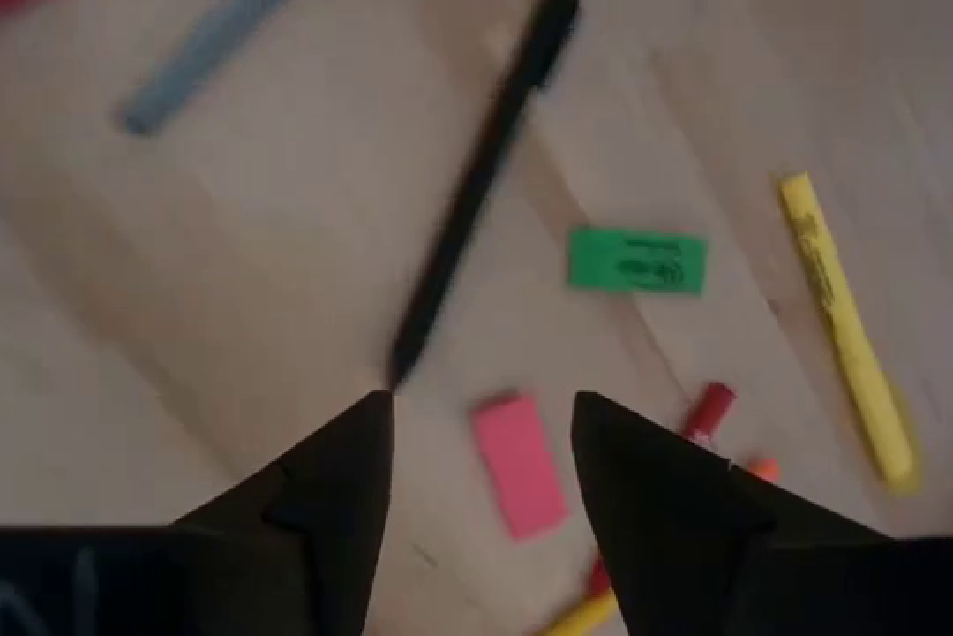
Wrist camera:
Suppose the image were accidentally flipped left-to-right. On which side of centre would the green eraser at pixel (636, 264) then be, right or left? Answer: Left
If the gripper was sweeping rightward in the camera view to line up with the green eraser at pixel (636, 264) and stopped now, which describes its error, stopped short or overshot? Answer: Stopped short
